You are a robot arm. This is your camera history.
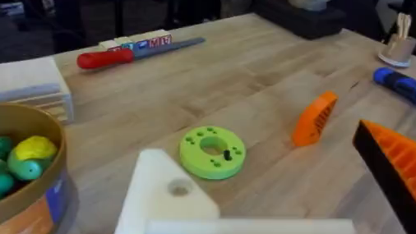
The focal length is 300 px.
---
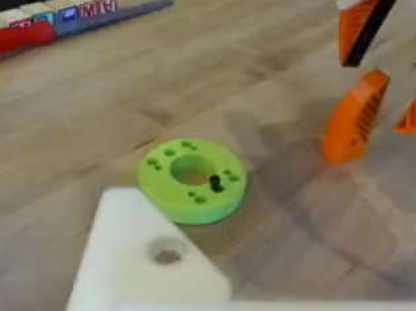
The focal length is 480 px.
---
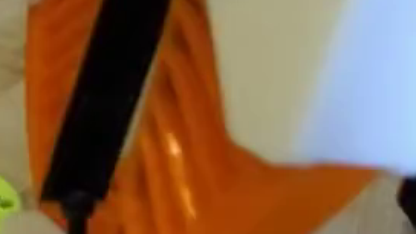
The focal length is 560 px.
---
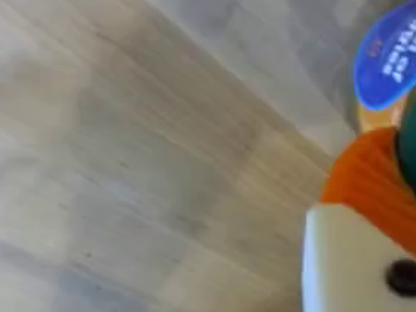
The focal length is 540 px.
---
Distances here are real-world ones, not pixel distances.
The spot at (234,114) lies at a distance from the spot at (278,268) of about eleven centimetres.
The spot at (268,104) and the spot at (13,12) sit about thirteen centimetres from each other.
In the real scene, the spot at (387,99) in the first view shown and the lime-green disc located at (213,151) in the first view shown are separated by forty-two centimetres, point to point.
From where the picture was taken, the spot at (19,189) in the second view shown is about thirty-nine centimetres away.
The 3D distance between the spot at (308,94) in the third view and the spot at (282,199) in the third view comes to two centimetres.
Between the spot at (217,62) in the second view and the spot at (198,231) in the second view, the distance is twenty-seven centimetres.
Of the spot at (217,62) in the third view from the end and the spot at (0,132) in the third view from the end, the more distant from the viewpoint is the spot at (217,62) in the third view from the end.
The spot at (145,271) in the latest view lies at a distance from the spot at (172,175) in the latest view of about six centimetres.
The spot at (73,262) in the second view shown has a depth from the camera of thirty-four centimetres.
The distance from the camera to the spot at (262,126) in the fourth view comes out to thirty centimetres.
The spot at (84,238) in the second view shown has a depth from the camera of thirty-six centimetres.
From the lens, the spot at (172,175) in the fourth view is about thirty centimetres away.
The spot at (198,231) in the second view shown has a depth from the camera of thirty-seven centimetres.
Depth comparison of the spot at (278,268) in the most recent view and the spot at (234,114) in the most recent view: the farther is the spot at (278,268) in the most recent view.
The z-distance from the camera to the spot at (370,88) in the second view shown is forty-one centimetres.
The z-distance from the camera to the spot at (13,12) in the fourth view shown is twenty-six centimetres.
